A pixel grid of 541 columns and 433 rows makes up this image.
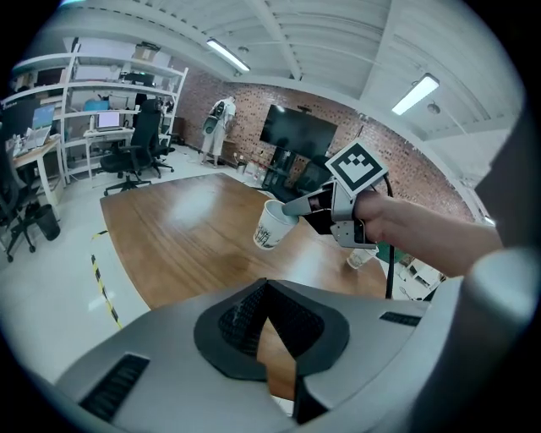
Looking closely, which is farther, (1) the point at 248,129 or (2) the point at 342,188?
(1) the point at 248,129

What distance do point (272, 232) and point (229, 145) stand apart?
12.389 feet

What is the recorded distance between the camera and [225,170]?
3.018 metres

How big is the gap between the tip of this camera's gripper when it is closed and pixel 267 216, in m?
0.115

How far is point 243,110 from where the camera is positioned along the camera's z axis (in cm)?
285.2

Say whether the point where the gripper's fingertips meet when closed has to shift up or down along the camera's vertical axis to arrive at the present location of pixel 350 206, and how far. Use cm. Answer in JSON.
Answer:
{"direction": "up", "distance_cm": 6.0}

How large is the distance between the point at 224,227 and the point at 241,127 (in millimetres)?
3576

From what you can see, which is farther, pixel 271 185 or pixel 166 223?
pixel 271 185

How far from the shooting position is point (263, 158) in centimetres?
268.3

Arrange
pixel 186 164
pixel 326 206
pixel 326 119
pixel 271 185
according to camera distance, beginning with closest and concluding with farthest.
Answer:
pixel 326 206 → pixel 271 185 → pixel 326 119 → pixel 186 164

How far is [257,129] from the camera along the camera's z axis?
2.903 meters

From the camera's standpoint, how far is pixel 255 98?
103.55 inches

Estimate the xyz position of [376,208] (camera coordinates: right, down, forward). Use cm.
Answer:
(15.4, -0.5, 14.4)

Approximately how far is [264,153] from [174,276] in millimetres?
2827

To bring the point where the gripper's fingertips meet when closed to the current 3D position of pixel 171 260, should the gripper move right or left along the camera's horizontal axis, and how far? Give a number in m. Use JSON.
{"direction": "left", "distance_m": 0.197}

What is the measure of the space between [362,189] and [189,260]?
32.1 centimetres

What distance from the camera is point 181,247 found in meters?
0.245

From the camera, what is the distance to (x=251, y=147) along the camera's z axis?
311.1 cm

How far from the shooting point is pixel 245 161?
3280mm

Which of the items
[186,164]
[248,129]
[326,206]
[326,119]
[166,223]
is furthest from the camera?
[248,129]

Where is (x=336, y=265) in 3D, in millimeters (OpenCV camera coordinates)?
(232, 179, 373)

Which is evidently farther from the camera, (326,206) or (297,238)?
(297,238)

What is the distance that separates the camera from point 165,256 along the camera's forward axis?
0.694ft

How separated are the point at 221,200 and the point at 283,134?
2.072 m

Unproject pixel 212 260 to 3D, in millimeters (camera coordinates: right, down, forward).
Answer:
(-113, 105, 251)

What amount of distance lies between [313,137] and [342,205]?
2.178m

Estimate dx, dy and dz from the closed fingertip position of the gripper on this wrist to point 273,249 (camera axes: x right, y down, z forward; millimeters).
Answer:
(13, 53, 237)
